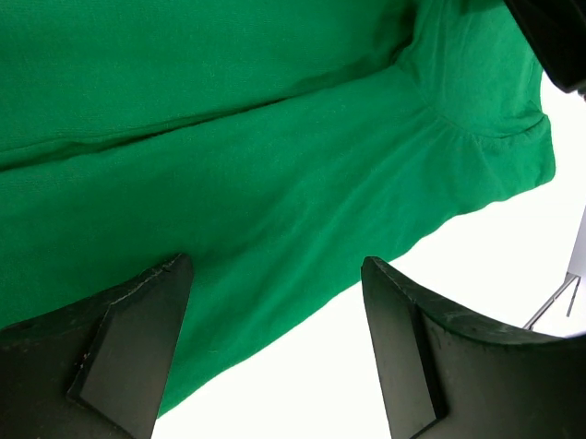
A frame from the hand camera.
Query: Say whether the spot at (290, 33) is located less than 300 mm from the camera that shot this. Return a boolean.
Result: true
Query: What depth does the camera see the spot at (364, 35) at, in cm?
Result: approx. 16.8 cm
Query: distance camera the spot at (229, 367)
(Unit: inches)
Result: approx. 7.1 in
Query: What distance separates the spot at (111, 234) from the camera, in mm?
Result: approx. 125 mm
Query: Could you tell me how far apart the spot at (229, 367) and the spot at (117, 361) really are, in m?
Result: approx. 0.100 m
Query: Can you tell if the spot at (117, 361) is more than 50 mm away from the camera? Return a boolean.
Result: true
